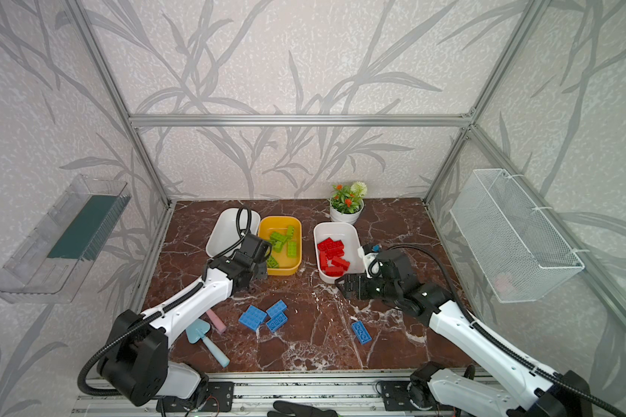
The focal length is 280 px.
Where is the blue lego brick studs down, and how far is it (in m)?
(277, 321), 0.870 m
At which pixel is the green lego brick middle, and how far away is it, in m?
(292, 252), 1.033 m
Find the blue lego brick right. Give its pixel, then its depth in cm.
(362, 334), 84.3 cm
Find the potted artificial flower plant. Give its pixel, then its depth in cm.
(346, 203), 101.7 cm
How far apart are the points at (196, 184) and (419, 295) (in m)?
0.98
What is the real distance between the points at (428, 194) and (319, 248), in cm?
59.0
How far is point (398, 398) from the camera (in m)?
0.74
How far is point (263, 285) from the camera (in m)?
0.97
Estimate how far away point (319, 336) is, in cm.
86.0
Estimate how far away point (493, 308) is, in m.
0.90
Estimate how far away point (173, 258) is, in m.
1.04
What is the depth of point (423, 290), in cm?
57.4
